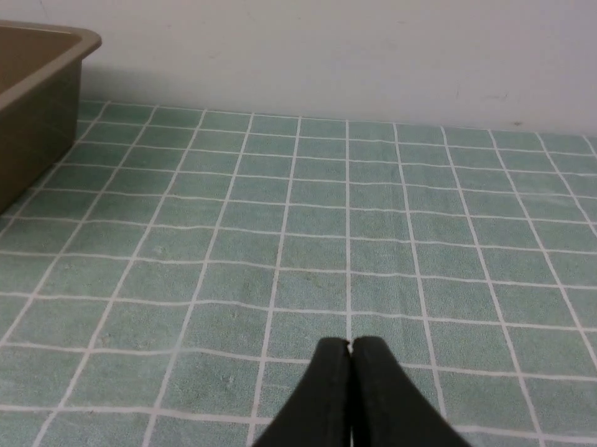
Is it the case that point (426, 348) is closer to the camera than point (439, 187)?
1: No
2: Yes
2
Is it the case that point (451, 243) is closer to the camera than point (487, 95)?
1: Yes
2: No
1
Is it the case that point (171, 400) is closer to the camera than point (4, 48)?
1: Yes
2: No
1
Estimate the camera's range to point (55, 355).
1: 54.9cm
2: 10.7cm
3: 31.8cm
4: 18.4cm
3
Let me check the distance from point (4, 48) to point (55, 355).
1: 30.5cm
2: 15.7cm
1
